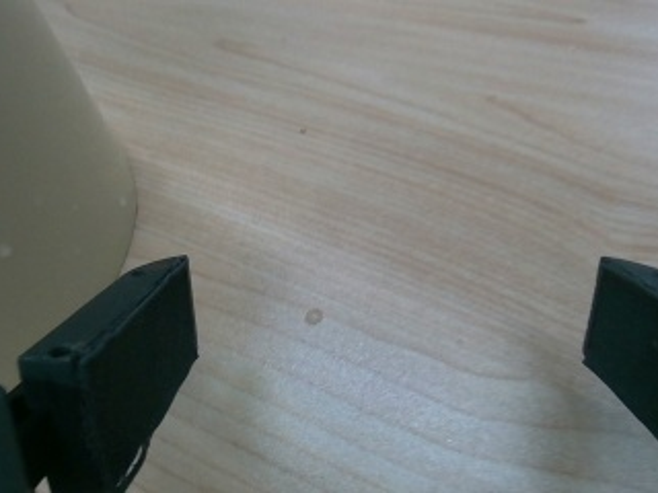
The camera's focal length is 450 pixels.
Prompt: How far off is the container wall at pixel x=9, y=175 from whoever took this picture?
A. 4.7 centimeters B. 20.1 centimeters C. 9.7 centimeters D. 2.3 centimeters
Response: C

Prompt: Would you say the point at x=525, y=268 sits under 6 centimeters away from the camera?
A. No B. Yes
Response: A

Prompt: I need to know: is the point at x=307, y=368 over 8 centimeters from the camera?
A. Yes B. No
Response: A

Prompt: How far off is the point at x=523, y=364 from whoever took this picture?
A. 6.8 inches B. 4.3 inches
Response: B

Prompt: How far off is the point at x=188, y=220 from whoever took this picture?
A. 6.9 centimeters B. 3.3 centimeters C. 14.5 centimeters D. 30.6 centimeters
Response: C

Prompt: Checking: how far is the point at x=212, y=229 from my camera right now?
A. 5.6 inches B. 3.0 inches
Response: A

